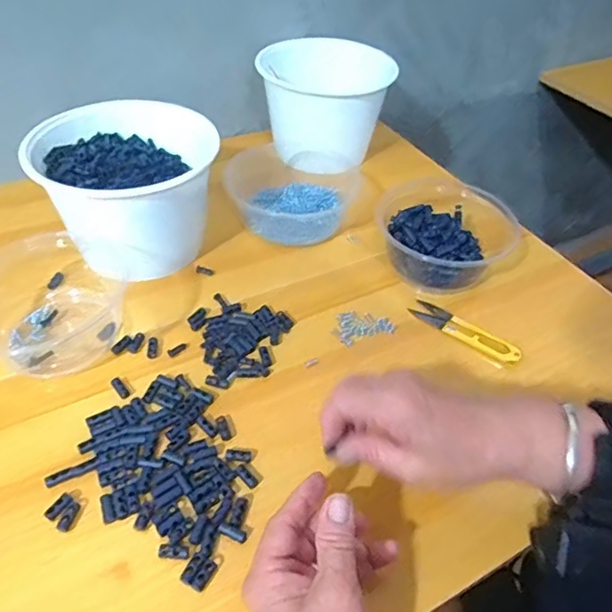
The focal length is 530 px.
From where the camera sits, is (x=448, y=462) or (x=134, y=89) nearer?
(x=448, y=462)

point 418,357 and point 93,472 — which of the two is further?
point 418,357

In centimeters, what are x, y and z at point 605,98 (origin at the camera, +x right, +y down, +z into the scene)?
(42.5, -29.5, 75.5)

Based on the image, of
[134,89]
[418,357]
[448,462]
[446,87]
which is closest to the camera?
[448,462]

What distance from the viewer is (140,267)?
482mm

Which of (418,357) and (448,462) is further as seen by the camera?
(418,357)

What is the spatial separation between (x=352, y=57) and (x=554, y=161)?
62.9 centimetres

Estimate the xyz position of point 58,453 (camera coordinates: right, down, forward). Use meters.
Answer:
(-0.172, 0.102, 0.369)

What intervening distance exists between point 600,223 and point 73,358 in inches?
45.85

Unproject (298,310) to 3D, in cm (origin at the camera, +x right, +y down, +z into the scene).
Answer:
(-0.7, 0.4, 48.1)

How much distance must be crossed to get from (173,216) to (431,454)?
0.29 meters

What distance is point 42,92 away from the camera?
60.1 cm

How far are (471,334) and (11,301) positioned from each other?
408 millimetres

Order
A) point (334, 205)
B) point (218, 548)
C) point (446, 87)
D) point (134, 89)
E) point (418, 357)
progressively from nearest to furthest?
point (218, 548)
point (418, 357)
point (334, 205)
point (134, 89)
point (446, 87)

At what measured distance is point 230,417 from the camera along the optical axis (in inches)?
15.72

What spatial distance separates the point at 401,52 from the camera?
72.9 centimetres

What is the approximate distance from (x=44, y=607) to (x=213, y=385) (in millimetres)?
175

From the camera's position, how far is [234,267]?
0.52m

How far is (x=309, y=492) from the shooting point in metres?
0.32

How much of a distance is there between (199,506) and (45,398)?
151 millimetres

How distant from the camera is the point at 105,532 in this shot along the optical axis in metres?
0.34

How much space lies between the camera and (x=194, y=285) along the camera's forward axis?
49.7 centimetres

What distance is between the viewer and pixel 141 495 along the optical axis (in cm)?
35.2
